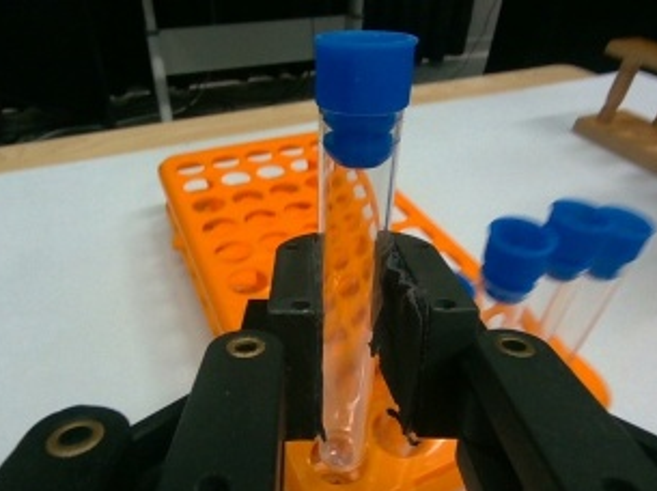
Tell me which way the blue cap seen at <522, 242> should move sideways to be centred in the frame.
left

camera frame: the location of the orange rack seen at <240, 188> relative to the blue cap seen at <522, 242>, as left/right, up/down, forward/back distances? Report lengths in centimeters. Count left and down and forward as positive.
9.5, -3.7, 15.2

